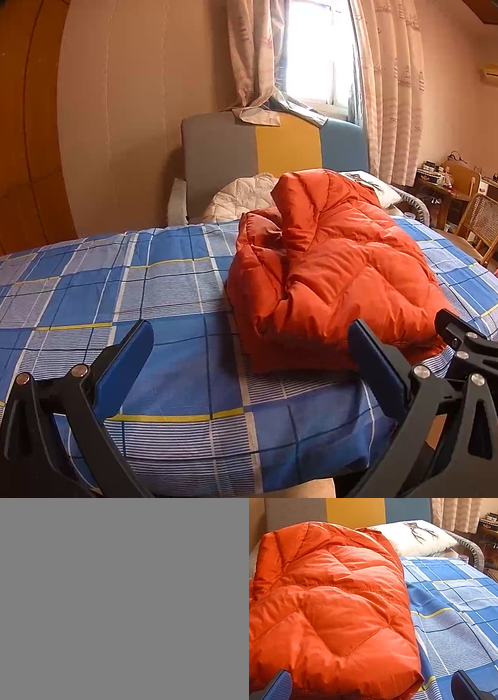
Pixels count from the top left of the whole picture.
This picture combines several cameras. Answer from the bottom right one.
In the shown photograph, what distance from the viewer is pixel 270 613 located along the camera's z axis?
19.5cm

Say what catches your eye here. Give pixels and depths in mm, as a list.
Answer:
- orange puffer jacket (321, 612): 201 mm
- plaid bed (467, 608): 444 mm

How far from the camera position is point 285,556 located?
26.9 centimetres

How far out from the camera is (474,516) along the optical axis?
4.951 feet

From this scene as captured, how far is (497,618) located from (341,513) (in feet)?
3.413

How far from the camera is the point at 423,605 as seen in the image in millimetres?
436

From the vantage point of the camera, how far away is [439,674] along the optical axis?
273mm

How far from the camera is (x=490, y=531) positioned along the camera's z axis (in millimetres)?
1518

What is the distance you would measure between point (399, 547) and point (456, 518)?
0.975 meters

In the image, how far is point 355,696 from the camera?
0.162m

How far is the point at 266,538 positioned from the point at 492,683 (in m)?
0.426

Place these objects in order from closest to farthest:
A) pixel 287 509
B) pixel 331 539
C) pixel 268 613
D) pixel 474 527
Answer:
pixel 268 613 → pixel 331 539 → pixel 287 509 → pixel 474 527

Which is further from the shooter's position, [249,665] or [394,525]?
[394,525]

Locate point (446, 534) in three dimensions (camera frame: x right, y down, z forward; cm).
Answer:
(43.8, -40.0, 109.5)

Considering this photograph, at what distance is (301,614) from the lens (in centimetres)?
19.9

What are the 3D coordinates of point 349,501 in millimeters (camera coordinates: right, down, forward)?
(-146, -608, 1121)

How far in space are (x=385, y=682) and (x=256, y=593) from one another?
0.668ft

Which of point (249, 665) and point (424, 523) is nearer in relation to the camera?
point (249, 665)
